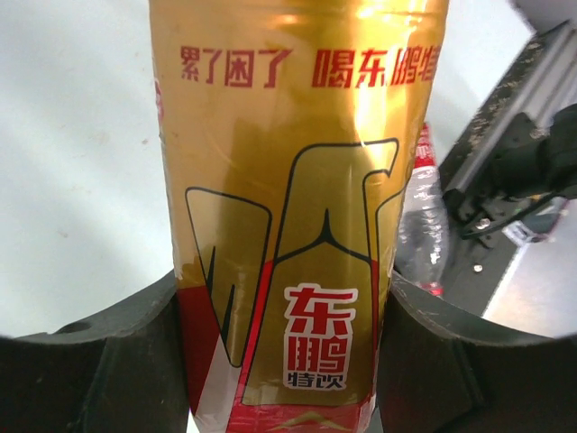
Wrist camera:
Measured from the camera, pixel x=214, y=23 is 6.8 cm away.
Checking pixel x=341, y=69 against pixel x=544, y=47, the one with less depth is pixel x=341, y=69.
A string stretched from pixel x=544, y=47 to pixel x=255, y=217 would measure 66.9 cm.
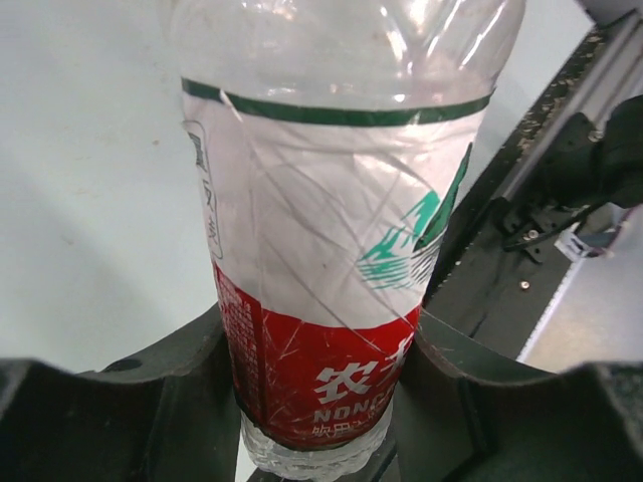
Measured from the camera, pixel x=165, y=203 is 32.9 cm away.
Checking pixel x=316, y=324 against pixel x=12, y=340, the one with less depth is pixel x=316, y=324.
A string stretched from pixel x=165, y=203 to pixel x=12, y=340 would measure 14.9 cm.
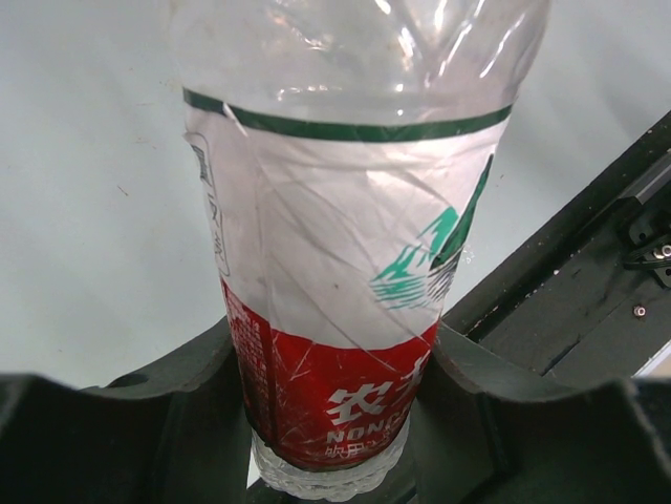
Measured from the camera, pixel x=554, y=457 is 5.1 cm away.
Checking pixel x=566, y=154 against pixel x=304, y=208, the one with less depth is pixel x=304, y=208.
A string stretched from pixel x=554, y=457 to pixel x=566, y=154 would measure 36.0 cm.
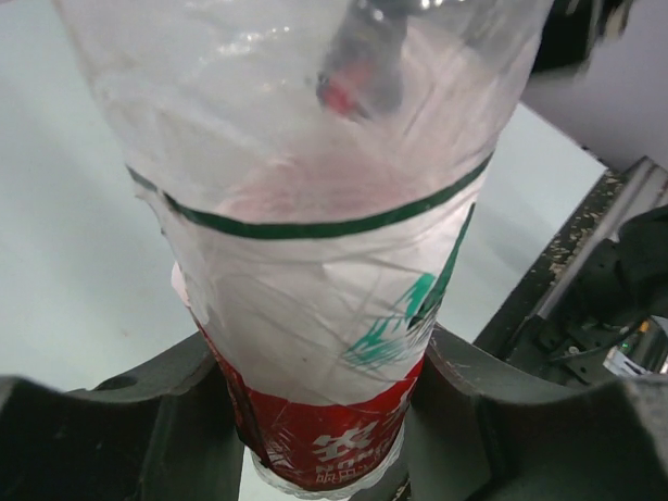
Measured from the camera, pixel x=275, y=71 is 5.3 cm away.
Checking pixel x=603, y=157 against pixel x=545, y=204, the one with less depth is pixel x=545, y=204.
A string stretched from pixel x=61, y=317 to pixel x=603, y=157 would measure 77.7 cm.
